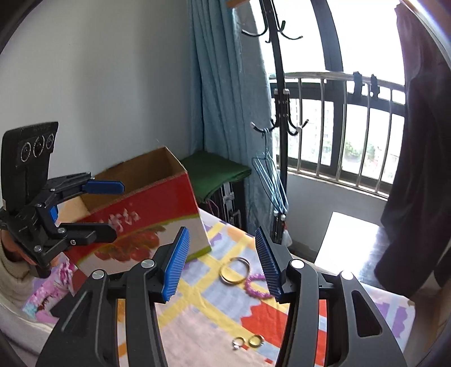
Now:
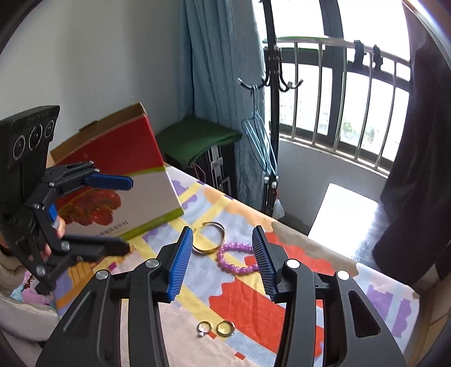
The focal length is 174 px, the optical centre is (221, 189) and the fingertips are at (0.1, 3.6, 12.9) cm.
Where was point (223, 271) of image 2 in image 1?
[250, 296]
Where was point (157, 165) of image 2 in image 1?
[194, 212]
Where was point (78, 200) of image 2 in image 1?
[120, 241]
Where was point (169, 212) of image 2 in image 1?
[200, 250]
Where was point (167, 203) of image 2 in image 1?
[198, 243]
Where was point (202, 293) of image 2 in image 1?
[235, 315]
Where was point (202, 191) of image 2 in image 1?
[225, 230]
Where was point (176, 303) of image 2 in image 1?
[212, 325]
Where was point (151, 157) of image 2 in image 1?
[188, 205]
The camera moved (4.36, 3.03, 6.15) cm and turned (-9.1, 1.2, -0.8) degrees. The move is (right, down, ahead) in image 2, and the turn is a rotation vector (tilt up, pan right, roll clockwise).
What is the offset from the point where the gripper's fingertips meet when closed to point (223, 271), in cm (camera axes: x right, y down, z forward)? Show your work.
Same point in image 1: (250, 296)
Lens distortion: too large to triangulate
Estimated depth ≈ 24.8 cm
Right of the camera ≈ 0.2 cm
Down from the camera ≈ 12.7 cm
Offset = (right, down, depth) − fingertips = (0.2, 12.7, 24.8) − (0.1, 3.6, 12.9) = (0.1, 9.1, 11.9) cm
Between the fingers? no
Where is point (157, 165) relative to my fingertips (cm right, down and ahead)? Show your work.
Same point in image 1: (194, 212)
Lens distortion: too large to triangulate
Estimated depth ≈ 26.4 cm
Right of the camera ≈ -10.3 cm
Down from the camera ≈ -3.8 cm
Offset = (right, down, depth) − fingertips = (-10.3, -3.8, 26.4) − (0.1, 3.6, 12.9) = (-10.4, -7.4, 13.5) cm
Between the fingers? no
